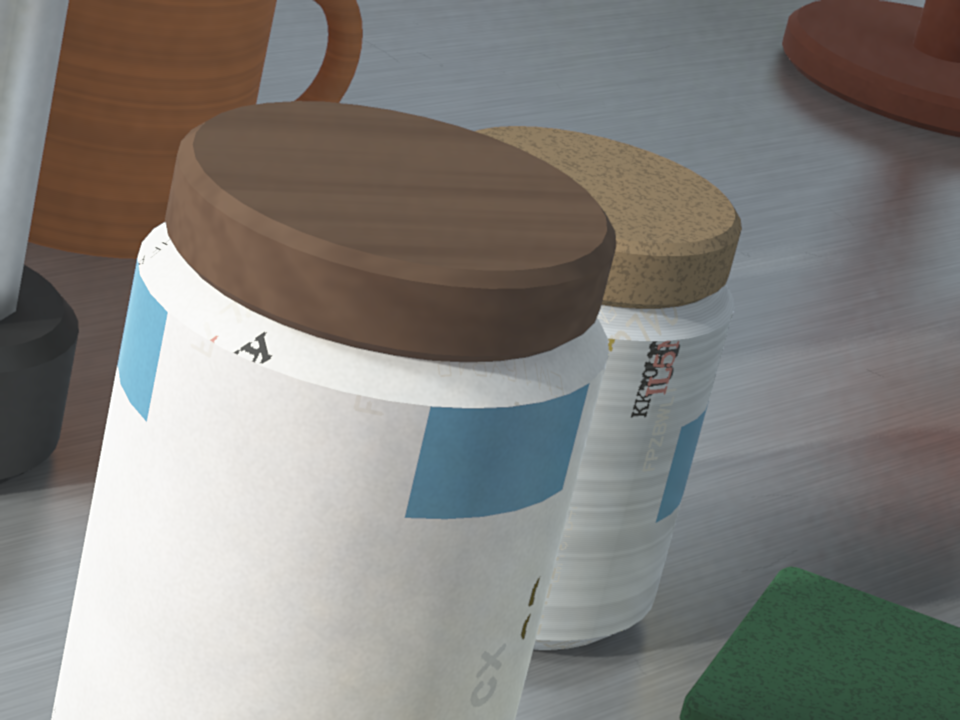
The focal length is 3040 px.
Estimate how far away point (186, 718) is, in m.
0.468
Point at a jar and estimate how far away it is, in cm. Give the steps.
Location: (340, 426)
Opposite edges: (112, 394), (575, 480)
Apparent span = √((575 − 112)² + (480 − 394)²) = 471 px
Physical span ≈ 7.3 cm
Depth = focal length × physical span / apparent span = 3040 × 7.3 / 471 = 47.1 cm
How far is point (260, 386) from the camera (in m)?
0.446
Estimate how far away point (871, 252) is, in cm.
94.1
